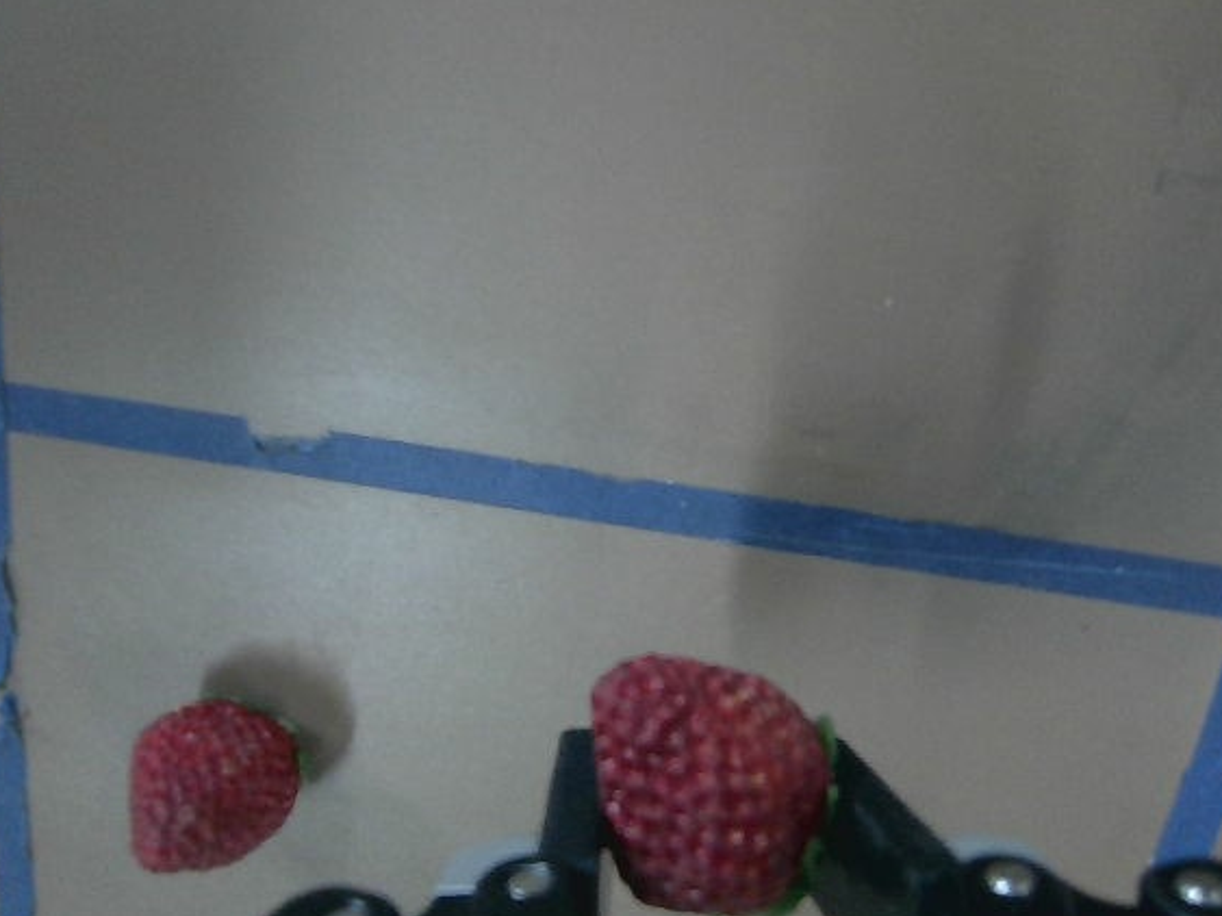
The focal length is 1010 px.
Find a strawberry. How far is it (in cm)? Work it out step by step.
Position in the image: (713, 771)
Opposite edges: (600, 783), (830, 783)
Span in the image = 830 - 600 = 230 px
True span: about 3.1 cm
Distance from the camera = focal length * true span / span in the image = 1010 * 3.1 / 230 = 13.6 cm
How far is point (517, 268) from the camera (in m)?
0.177
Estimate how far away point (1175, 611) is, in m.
0.181
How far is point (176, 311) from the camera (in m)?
0.185
